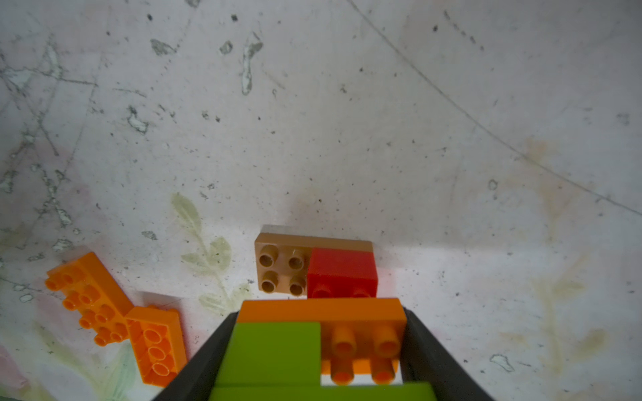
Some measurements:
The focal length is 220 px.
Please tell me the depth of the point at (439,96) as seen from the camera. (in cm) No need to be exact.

10 centimetres

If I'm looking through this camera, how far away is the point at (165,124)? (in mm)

115 millimetres

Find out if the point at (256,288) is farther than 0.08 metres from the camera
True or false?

true

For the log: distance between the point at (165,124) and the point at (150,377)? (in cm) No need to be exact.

18 centimetres

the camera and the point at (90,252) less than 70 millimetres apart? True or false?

false

